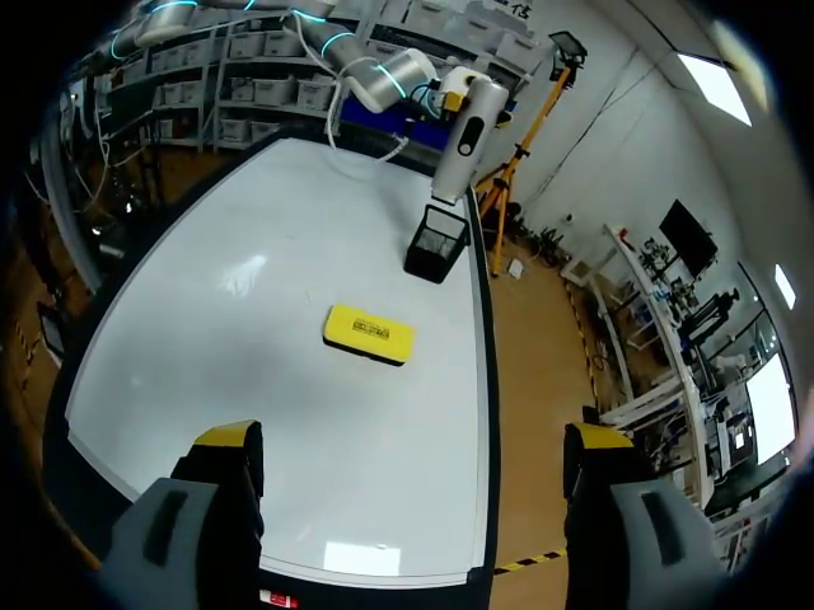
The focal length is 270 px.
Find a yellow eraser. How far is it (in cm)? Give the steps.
Location: (354, 331)
Edges: (327, 322), (411, 349)
Span in the image = √((411 - 327)² + (349 - 322)²) = 88 px
Real span ≈ 11.0 cm
Distance = focal length · real span / span in the image = 270 · 11.0 / 88 = 33.8 cm
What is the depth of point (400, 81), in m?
0.39
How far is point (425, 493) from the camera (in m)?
0.25
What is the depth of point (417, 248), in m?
0.41
